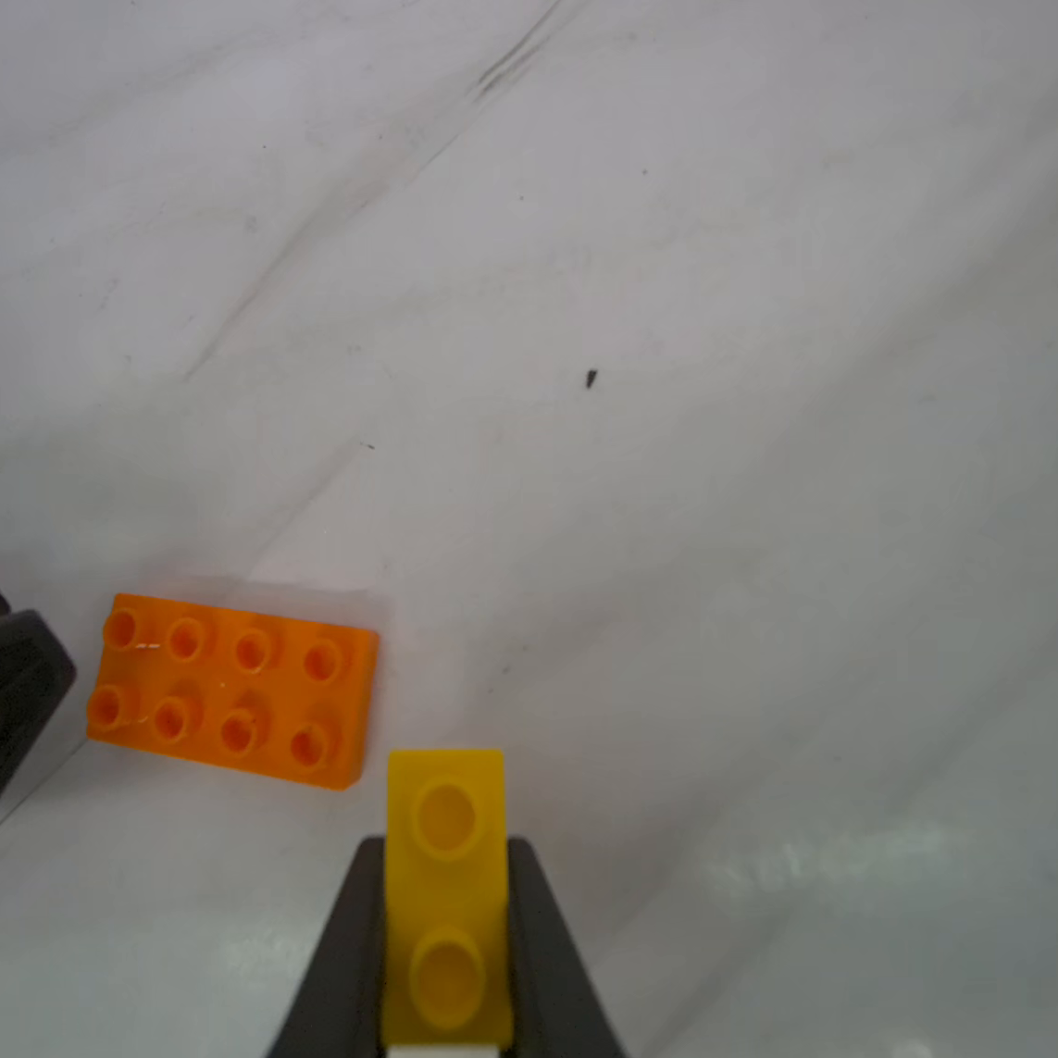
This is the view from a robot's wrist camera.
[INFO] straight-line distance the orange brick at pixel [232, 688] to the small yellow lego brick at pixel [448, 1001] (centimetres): 8
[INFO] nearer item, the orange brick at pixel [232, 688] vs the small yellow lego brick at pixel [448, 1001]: small yellow lego brick
